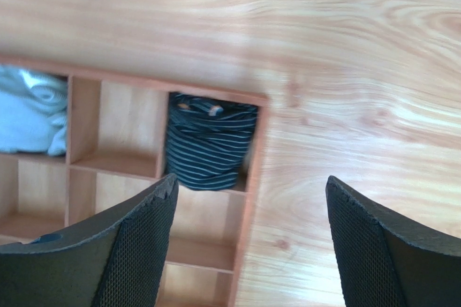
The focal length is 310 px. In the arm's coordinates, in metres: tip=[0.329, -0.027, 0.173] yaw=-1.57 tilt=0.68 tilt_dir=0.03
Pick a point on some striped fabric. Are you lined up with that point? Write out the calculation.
Striped fabric: pixel (210, 123)
Where the gripper would land, going straight down: (256, 135)
Gap right in the image ≈ -0.040 m
Gap up in the image ≈ 0.013 m
Image right, in the arm's axes = (cos(yaw), sin(yaw)) = (cos(-1.57), sin(-1.57)) = (0.001, -1.000)
Image up, in the arm's axes = (-sin(yaw), cos(yaw)) = (1.000, 0.001)
Move = gap right × image right + gap up × image up = -0.040 × (0.001, -1.000) + 0.013 × (1.000, 0.001) = (0.013, 0.040) m
Goal = tip + move = (0.329, -0.027) + (0.013, 0.040) = (0.342, 0.013) m
Length of the move = √(0.013² + 0.040²) = 0.042 m
Lined up (within 0.02 m)? 0.042 ≥ 0.02, so no
